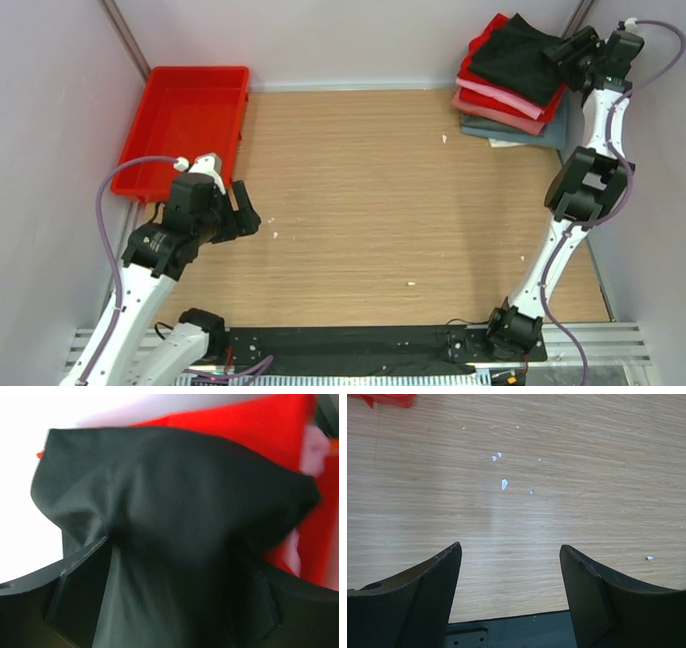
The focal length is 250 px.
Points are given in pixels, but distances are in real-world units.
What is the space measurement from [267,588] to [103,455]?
136 mm

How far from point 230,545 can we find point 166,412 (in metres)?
0.16

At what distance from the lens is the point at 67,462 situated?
186 mm

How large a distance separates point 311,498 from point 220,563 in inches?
1.98

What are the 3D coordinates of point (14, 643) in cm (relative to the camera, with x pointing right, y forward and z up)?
(-4.0, 6.5, -3.2)

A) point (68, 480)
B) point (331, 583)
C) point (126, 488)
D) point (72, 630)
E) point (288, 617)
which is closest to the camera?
point (288, 617)

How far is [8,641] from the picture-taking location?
0.204ft

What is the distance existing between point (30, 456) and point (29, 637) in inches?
8.55

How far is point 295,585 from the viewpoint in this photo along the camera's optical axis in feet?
0.27

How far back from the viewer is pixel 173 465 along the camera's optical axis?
0.12m

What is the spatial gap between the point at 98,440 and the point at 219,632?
0.15 meters

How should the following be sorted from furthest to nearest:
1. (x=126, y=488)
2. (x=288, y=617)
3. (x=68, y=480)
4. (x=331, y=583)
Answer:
1. (x=68, y=480)
2. (x=331, y=583)
3. (x=126, y=488)
4. (x=288, y=617)

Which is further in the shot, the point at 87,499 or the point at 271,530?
the point at 87,499

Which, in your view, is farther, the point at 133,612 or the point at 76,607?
the point at 133,612

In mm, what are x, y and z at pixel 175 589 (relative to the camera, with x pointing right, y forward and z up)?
(3, 116, -31)

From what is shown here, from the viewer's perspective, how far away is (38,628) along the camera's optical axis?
2.86 inches

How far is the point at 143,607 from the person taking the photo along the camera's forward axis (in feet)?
0.42

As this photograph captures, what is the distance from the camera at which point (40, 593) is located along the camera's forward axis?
0.242ft

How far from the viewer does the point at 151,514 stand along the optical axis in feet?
0.39

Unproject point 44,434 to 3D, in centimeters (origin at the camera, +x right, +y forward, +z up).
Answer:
(-11.1, 21.9, 7.7)

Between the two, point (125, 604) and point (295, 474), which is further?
point (125, 604)

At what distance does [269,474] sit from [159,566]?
0.214 feet

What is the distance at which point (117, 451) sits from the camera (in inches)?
6.49
